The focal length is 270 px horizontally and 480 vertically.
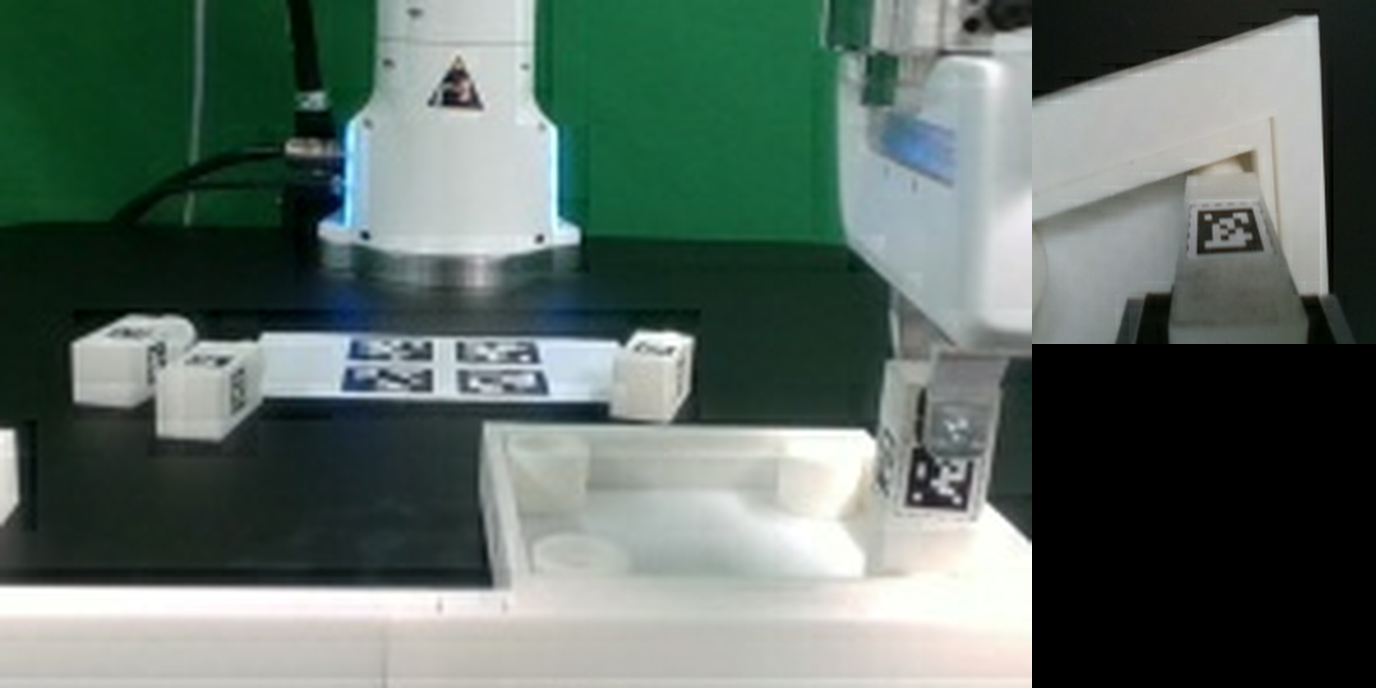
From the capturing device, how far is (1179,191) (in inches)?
5.66

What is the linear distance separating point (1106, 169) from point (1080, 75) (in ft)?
0.127

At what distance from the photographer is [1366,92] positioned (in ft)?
0.467

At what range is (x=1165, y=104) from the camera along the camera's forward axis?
4.57 inches

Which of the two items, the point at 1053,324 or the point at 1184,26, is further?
the point at 1053,324

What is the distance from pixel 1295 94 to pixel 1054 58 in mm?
118

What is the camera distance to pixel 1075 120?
118 millimetres

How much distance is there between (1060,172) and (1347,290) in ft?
0.531

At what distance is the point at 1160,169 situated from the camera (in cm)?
12.0

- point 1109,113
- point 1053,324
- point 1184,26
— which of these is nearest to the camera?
point 1109,113

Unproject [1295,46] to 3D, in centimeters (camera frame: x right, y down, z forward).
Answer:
(3.8, -3.0, 11.2)

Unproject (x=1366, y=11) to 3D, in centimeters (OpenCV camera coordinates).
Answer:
(8.4, -4.7, 13.6)

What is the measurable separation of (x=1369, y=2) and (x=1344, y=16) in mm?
13

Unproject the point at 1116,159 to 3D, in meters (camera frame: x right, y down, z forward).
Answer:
(-0.039, -0.003, 0.120)

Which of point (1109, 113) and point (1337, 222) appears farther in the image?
point (1337, 222)

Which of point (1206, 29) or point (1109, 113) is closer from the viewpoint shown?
point (1109, 113)

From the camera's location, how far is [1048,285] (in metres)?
0.155

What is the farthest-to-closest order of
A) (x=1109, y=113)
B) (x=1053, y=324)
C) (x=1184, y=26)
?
(x=1053, y=324)
(x=1184, y=26)
(x=1109, y=113)

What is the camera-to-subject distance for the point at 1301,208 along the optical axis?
123mm

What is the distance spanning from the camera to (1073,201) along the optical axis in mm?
123

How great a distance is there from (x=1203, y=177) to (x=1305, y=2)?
75 mm

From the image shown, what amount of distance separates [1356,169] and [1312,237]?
46 mm

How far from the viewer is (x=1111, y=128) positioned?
11.8cm
